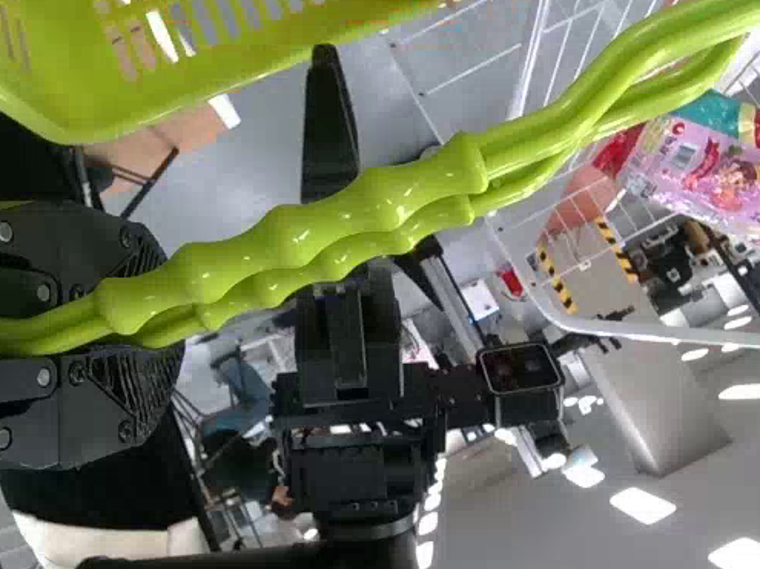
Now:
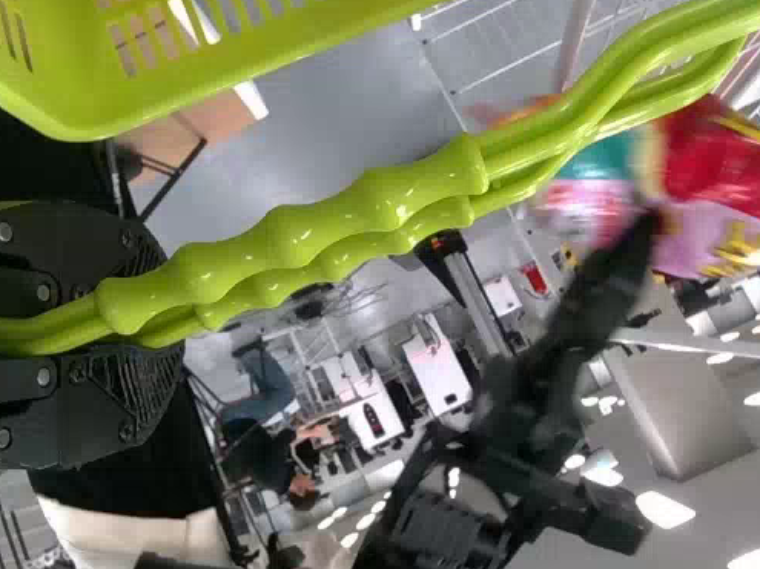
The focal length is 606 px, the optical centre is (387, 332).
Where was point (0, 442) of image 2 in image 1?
on the gripper
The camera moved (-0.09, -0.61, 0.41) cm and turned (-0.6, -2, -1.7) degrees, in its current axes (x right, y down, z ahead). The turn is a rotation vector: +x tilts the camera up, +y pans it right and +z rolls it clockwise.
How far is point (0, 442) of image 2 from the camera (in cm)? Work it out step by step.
In image 1: it moves with the camera, so can't triangulate
Depth by eye: about 14.4 cm
